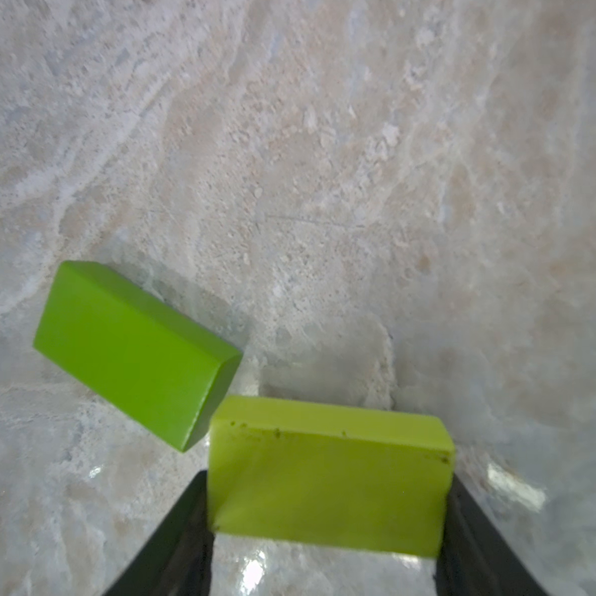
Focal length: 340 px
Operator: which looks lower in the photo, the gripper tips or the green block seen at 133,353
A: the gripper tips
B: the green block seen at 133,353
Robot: A: the gripper tips
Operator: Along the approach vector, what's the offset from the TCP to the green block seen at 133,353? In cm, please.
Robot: 2.0 cm
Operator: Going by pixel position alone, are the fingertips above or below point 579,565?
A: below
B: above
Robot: B: above
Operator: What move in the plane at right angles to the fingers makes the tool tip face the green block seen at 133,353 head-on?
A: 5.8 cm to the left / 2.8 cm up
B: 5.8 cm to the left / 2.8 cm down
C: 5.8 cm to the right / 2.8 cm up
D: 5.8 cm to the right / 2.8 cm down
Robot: A: 5.8 cm to the left / 2.8 cm up
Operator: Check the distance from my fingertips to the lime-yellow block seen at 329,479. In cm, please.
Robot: 2.5 cm
